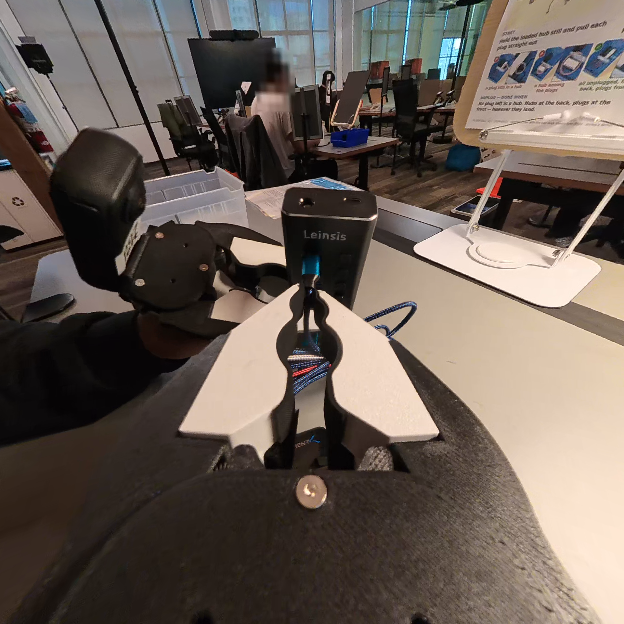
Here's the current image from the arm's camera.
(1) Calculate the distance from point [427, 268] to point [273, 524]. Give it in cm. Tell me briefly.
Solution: Straight line: 43.7 centimeters.
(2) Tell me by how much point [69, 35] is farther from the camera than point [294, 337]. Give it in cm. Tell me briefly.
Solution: 421.2 centimeters, approximately.
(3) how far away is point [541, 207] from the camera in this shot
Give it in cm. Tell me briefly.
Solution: About 263.9 centimeters from the camera.
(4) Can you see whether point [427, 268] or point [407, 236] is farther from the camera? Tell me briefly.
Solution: Point [407, 236] is the more distant one.
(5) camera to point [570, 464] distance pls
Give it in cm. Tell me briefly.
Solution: It's 20.4 centimeters away.
